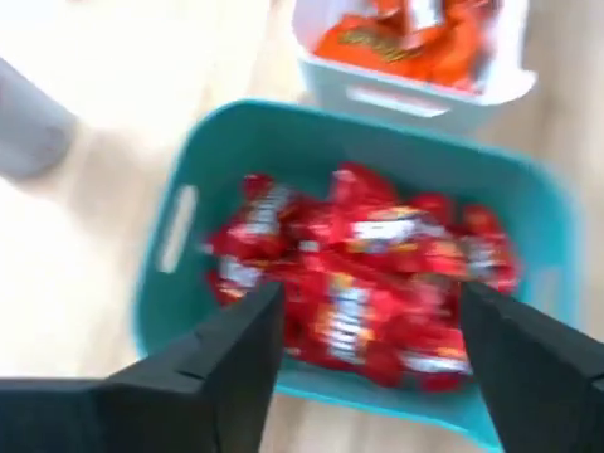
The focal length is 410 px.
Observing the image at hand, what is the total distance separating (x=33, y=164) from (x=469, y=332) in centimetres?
29.2

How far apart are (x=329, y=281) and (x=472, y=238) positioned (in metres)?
0.09

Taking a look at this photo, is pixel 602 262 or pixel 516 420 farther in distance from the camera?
pixel 602 262

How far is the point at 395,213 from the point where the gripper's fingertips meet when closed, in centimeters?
12.0

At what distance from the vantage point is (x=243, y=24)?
12.50 inches

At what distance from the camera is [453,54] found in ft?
0.86

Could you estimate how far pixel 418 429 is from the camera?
247 millimetres

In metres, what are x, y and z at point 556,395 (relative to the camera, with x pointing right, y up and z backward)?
(0.043, -0.028, -0.064)

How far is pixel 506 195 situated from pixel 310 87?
0.13 meters

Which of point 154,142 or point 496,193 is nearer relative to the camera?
point 496,193

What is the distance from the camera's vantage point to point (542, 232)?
21.0 centimetres

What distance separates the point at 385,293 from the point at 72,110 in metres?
0.26

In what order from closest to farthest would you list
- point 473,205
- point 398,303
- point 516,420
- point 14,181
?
point 516,420 < point 398,303 < point 473,205 < point 14,181

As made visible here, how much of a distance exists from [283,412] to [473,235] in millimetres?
160

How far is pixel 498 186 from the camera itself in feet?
0.73

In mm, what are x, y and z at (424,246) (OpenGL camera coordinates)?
(67, -11, -216)

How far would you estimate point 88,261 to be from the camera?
0.28 metres

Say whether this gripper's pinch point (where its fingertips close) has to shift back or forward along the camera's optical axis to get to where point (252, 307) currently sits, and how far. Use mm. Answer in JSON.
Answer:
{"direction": "back", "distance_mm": 21}

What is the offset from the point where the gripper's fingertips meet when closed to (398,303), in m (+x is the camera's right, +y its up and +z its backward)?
(0.031, -0.021, -0.107)

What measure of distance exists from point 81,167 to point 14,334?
0.12 meters

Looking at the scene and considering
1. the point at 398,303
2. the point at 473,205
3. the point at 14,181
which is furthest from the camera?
the point at 14,181

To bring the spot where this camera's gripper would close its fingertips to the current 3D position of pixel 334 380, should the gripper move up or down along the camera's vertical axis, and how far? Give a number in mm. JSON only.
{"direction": "down", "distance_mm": 69}

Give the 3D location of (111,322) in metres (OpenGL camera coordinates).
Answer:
(-0.121, -0.062, -0.272)

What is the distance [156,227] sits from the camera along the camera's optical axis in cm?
20.4

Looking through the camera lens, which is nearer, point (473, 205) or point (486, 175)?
point (486, 175)

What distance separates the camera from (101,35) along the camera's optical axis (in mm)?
320

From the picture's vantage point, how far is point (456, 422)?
0.653 feet
